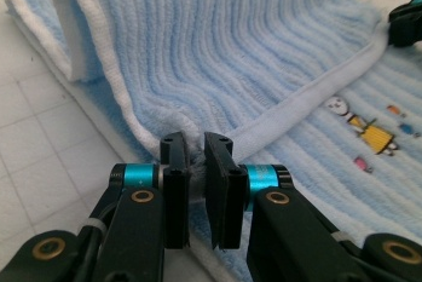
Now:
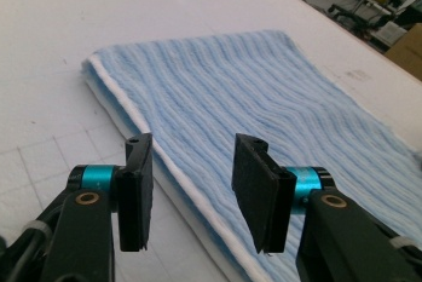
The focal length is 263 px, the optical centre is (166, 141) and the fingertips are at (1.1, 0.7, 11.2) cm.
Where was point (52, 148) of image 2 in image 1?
out of view
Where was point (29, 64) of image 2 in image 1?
out of view
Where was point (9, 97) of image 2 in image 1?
out of view
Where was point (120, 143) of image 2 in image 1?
[61, 94]
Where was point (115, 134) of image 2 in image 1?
[54, 84]
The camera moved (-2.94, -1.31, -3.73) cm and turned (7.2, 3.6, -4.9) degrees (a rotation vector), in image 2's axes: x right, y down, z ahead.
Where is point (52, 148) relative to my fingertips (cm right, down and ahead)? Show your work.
Match in image 1: out of view, so can't triangulate
Estimated depth ≈ 14.9 cm
Right of the camera = (x - centre x) · depth / focal length = (52 - 166) · 14.9 / 263 = -6.5 cm
Down from the camera = (y - centre y) · depth / focal length = (148 - 141) · 14.9 / 263 = 0.4 cm
Offset = (right, down, depth) - fingertips = (-6.5, 0.4, 14.9) - (1.1, 0.7, 11.2) = (-7.6, -0.3, 3.7) cm
If I closed now, would that point be between the fingertips? no
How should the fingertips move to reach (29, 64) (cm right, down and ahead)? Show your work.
Match in image 1: out of view, so can't triangulate
Estimated depth ≈ 18.7 cm
Right of the camera ≈ -9.9 cm
Down from the camera ≈ -5.5 cm
Offset = (right, down, depth) - fingertips = (-9.9, -5.5, 18.7) - (1.1, 0.7, 11.2) = (-11.0, -6.2, 7.5) cm
If I closed now, would that point be between the fingertips? no
